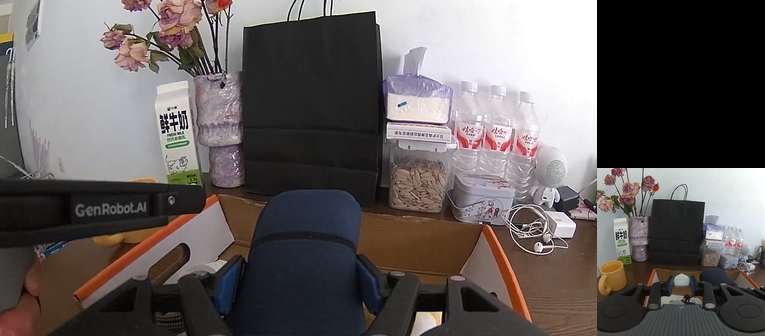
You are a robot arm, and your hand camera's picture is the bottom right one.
- measured depth of the yellow mug at (613,276): 242 millimeters.
- the point at (672,180) range from camera: 452 millimeters.
- depth at the milk carton at (622,241): 402 millimeters.
- depth reading for the black paper bag at (676,232): 453 millimeters.
- distance from camera to the white lid at (681,282): 131 millimeters.
- the tin at (727,261) compared to the point at (736,227), nearer: The tin at (727,261).
- measured depth of the point at (715,186): 469 millimeters.
